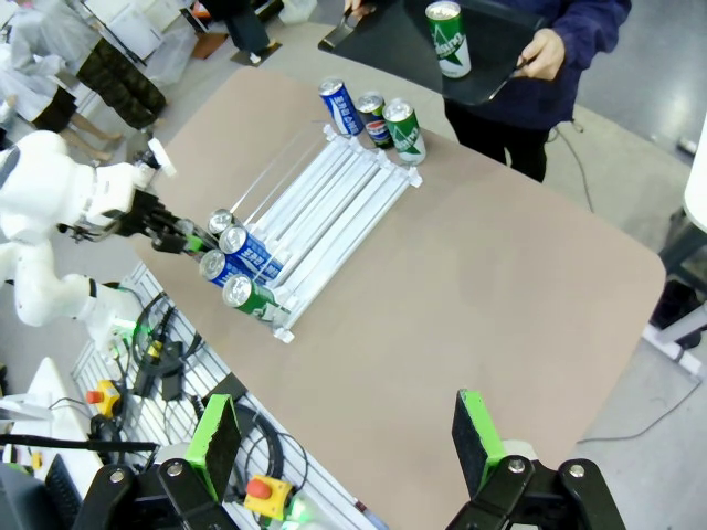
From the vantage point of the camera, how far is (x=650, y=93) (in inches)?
60.23

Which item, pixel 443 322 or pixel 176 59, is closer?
pixel 443 322

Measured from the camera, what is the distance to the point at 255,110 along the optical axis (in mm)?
948

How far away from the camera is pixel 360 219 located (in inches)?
28.37

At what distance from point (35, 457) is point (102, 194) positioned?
1.09m

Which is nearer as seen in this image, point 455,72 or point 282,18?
point 455,72

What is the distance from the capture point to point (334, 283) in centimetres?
70.2

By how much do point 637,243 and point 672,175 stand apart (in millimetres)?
1323

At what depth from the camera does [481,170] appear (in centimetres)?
68.6

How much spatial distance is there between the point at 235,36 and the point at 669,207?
2722mm

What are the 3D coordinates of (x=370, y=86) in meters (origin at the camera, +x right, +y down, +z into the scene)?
(0.088, -1.056, 2.081)

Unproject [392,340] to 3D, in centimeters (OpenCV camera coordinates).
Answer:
(6.0, 10.3, 63.3)

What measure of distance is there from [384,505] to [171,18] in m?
4.54

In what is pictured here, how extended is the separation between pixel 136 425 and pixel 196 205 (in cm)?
60.2

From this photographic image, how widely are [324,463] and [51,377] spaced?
1031 millimetres

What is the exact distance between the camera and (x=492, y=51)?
53.2 cm

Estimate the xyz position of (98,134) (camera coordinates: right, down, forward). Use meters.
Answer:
(-2.100, -1.164, 2.696)

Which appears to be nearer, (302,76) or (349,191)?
(349,191)

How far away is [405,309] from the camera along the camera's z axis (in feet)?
2.11

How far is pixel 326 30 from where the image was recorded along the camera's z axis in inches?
96.23

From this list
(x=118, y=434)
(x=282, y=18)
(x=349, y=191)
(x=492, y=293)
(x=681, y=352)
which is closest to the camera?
(x=492, y=293)

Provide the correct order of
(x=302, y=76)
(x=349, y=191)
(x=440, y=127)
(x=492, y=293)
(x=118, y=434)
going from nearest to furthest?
(x=492, y=293)
(x=349, y=191)
(x=118, y=434)
(x=440, y=127)
(x=302, y=76)

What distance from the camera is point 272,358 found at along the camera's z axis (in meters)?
0.69
